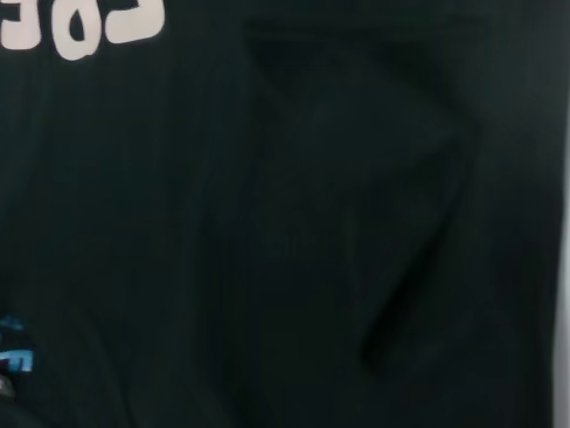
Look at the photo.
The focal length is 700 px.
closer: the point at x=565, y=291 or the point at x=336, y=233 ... point at x=565, y=291
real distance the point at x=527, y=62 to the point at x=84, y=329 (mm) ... 206
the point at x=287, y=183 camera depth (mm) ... 248
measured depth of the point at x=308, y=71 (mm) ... 245
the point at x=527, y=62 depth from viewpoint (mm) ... 204
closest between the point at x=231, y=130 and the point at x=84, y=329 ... point at x=231, y=130
